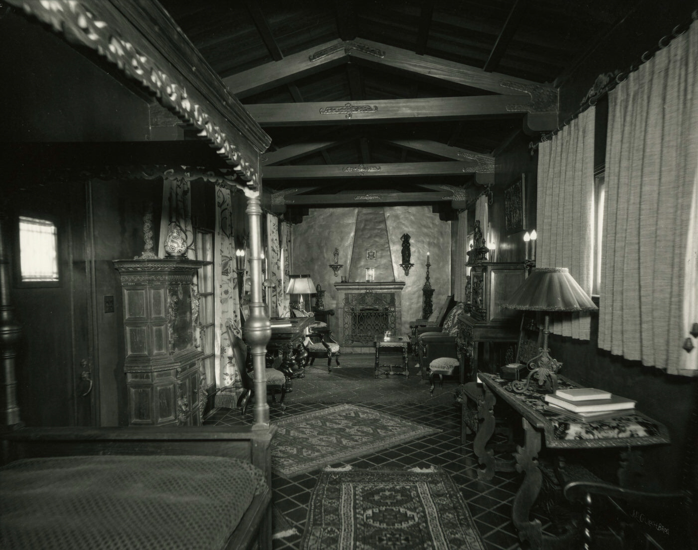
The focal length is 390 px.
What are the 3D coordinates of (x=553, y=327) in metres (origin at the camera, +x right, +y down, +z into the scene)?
(1.82, 0.46, 3.48)

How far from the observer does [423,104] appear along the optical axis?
173 inches

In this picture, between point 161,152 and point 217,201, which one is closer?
point 161,152

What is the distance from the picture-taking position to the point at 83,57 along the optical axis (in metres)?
3.30

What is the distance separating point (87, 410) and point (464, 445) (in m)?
3.43

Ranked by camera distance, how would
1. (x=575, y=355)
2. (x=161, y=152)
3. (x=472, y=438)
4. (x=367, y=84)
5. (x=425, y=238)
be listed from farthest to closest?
(x=425, y=238)
(x=367, y=84)
(x=472, y=438)
(x=575, y=355)
(x=161, y=152)

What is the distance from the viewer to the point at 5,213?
7.52 ft

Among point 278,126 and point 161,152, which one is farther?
point 278,126

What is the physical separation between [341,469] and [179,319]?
2.16 metres

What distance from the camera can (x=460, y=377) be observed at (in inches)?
231

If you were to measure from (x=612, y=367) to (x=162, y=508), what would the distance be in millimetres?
2904

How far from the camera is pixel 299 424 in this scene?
4.43 metres

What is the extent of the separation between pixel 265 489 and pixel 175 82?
1.89 meters

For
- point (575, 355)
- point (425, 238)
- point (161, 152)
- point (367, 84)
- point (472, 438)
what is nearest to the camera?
point (161, 152)

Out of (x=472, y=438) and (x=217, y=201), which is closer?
(x=472, y=438)

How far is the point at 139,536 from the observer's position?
1.32 m

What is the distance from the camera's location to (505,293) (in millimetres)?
4711

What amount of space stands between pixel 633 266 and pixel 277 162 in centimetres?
559

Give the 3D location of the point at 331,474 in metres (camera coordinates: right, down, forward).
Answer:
(-0.14, 1.67, 3.27)

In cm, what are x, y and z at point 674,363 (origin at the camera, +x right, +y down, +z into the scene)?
(174, 47, 209)

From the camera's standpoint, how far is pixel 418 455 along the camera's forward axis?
3.64m

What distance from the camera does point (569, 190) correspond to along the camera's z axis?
131 inches

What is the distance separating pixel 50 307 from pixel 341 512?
8.49ft
